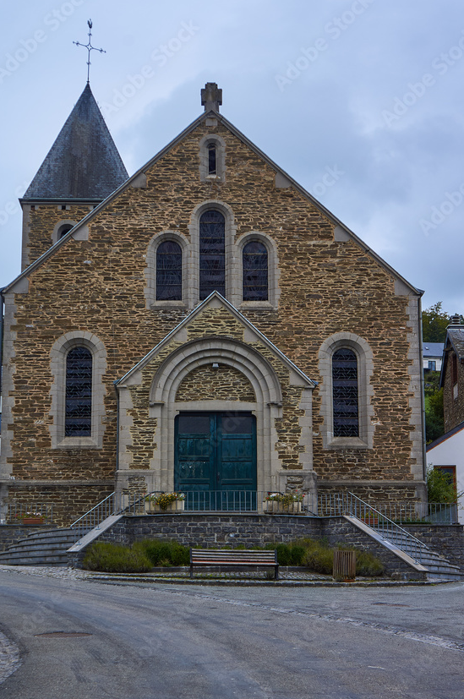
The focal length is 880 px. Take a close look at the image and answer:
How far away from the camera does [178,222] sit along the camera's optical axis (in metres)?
25.6

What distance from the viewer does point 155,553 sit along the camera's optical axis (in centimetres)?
1909

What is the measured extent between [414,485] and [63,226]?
16.2 m

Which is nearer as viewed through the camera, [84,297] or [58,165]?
[84,297]

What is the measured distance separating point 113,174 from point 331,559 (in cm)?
2052

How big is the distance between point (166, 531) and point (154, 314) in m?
7.13

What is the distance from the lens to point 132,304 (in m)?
25.0

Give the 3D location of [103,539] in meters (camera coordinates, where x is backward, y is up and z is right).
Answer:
(-19.47, -4.22, -2.85)

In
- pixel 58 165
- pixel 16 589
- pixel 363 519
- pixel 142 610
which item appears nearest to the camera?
pixel 142 610

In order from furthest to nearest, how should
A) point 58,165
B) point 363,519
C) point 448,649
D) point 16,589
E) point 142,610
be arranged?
point 58,165 > point 363,519 > point 16,589 > point 142,610 > point 448,649

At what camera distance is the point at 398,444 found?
24.4m

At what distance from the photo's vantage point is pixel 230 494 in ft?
74.2

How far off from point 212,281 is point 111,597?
13.3 meters

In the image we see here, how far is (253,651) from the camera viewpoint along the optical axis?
904 cm

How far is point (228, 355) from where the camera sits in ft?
75.3

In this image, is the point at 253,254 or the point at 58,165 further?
the point at 58,165

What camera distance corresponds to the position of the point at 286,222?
25577 millimetres

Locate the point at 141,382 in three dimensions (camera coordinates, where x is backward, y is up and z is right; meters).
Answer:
(-22.49, -0.84, -2.32)

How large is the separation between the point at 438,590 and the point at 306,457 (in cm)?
652

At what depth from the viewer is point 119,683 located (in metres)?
7.40

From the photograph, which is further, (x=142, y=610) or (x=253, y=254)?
(x=253, y=254)

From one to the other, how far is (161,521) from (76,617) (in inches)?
358

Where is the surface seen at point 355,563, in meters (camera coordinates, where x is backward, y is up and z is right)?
(-17.68, -4.31, 2.49)
